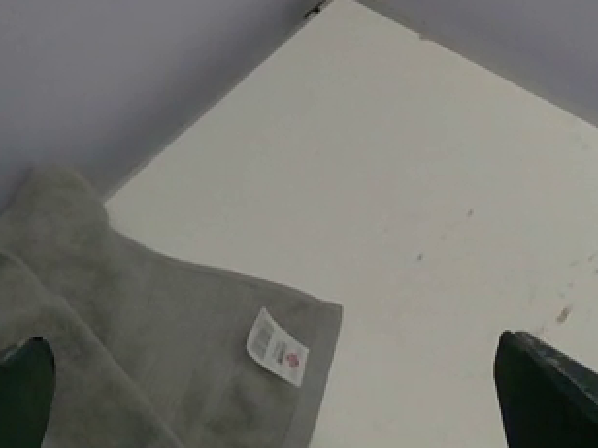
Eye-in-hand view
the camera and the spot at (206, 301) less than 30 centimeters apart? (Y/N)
N
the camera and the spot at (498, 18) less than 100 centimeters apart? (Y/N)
Y
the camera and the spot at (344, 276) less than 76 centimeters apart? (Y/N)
Y
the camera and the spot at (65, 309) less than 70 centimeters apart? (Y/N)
Y
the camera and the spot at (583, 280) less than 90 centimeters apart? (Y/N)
Y
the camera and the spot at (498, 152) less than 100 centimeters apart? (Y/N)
Y
